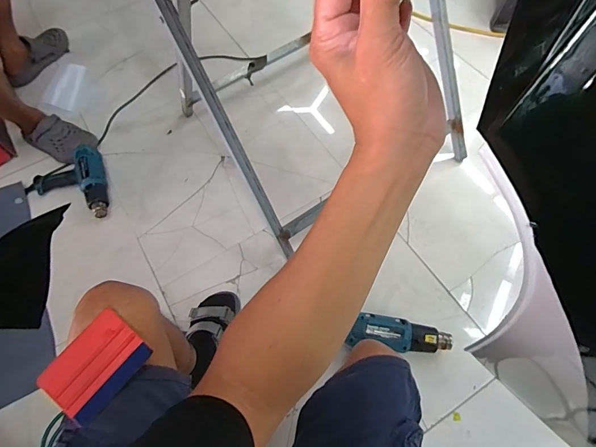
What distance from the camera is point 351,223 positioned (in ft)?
0.78

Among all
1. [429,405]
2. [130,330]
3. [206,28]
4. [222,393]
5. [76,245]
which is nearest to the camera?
[222,393]

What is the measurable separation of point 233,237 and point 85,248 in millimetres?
393

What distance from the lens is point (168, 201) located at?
3.534ft

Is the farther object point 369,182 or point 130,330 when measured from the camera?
point 130,330

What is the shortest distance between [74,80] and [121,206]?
57.8 centimetres

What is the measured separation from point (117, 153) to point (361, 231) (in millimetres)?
1123

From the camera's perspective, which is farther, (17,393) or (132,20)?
(132,20)

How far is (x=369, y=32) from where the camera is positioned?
18.9 cm

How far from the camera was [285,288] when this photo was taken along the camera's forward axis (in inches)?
10.44

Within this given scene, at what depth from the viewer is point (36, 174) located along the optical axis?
3.635ft

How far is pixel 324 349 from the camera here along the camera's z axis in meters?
0.27

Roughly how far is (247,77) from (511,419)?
117.5 centimetres

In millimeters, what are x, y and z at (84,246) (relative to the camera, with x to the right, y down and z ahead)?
(-572, 62, 1002)

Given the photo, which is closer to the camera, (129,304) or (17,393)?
(129,304)

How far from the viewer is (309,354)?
0.27 meters

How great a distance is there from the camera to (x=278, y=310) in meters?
0.27

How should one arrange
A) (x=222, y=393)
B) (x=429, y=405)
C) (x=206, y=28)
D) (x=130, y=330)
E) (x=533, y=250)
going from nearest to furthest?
(x=533, y=250)
(x=222, y=393)
(x=130, y=330)
(x=429, y=405)
(x=206, y=28)

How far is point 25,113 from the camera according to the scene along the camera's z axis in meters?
1.05

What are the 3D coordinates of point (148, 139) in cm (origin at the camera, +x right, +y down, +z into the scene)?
(-47.8, -26.8, 119.5)

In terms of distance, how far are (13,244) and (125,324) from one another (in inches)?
34.20

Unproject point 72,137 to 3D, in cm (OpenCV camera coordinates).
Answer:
(-69.1, -26.4, 114.7)

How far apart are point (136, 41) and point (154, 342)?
139.3 cm
